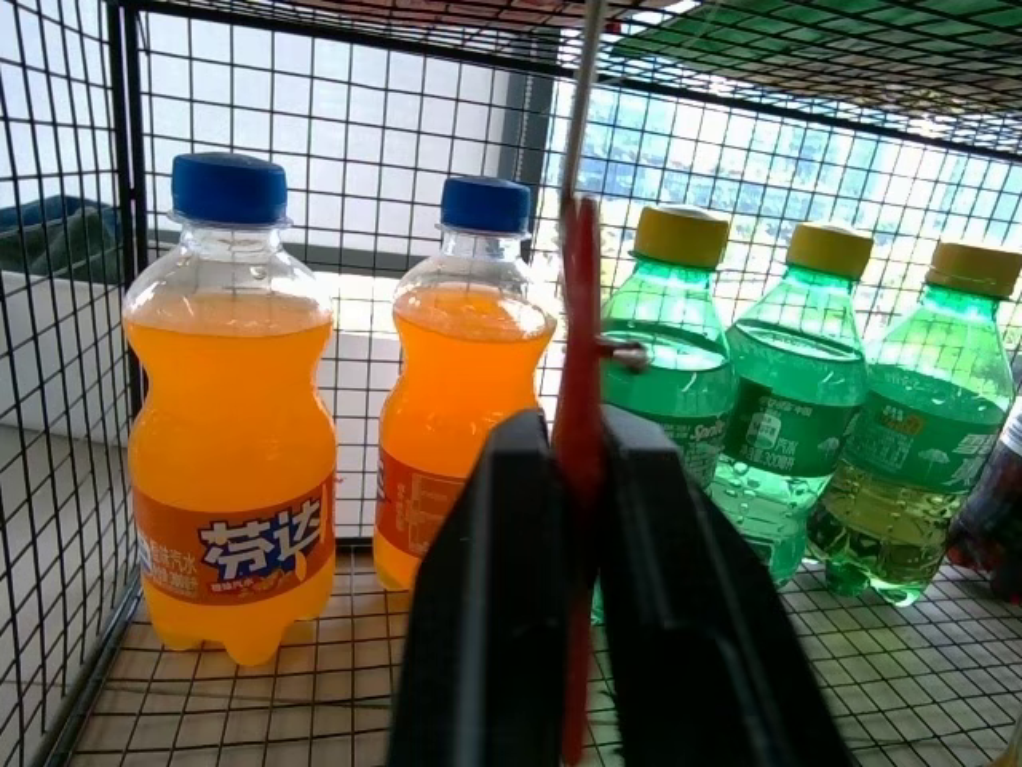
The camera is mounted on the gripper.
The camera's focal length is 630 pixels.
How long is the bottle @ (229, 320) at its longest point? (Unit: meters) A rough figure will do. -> 0.16m
